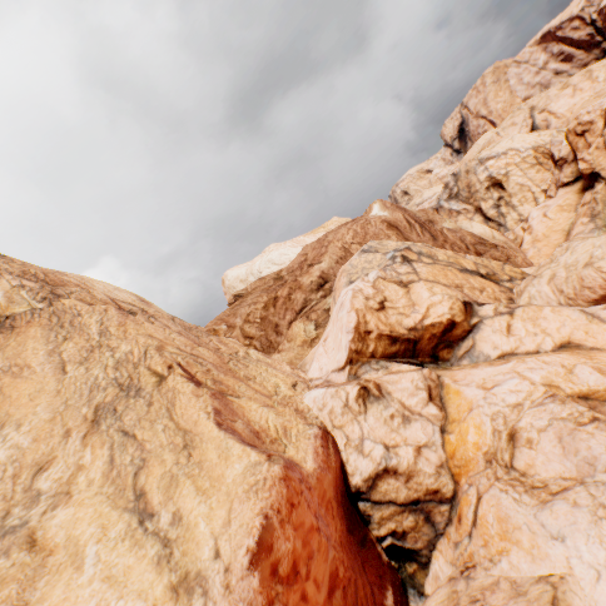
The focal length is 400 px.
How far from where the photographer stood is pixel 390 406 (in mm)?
12246

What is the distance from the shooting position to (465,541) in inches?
392

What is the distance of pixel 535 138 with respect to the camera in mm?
43971

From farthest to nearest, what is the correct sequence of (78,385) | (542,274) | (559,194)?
(559,194) → (542,274) → (78,385)

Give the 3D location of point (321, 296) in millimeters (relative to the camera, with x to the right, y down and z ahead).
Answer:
(1035, -451, 21639)

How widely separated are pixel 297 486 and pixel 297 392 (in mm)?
5745

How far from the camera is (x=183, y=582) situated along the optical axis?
655cm

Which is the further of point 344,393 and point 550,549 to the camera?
point 344,393

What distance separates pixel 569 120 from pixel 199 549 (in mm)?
64288

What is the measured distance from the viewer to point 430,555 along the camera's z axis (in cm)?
1148

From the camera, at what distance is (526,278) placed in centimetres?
1653

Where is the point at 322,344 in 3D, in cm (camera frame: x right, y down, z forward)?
(85, 167, 1685)

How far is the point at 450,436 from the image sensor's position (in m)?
11.2

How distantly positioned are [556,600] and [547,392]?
4.13 metres

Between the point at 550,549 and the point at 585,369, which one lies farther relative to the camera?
the point at 585,369

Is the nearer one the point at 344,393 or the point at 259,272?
the point at 344,393

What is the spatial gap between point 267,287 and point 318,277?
15.7ft

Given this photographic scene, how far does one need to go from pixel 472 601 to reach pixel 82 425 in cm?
897

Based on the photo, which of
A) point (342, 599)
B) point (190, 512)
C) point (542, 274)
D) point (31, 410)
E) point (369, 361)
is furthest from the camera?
point (542, 274)

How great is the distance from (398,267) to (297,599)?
11.7 metres

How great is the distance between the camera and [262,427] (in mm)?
10628

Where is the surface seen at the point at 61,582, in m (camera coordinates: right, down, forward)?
(-3.58, 4.14, 6.64)

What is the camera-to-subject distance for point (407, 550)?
11.7 m
